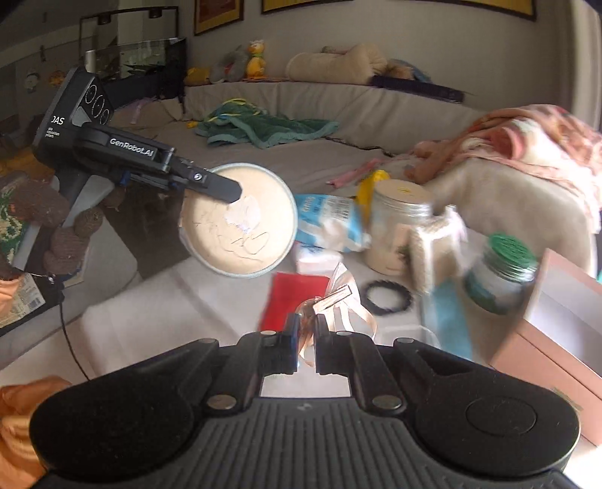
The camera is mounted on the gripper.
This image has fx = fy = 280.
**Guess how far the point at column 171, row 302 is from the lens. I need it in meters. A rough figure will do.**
0.29

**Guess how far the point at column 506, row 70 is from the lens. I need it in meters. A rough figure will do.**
0.75

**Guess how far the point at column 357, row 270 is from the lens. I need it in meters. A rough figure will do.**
0.35

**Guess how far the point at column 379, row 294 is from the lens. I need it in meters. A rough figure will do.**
0.32

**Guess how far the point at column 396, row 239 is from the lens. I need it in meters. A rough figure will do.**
0.31

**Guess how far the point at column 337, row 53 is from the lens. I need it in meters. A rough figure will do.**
1.13

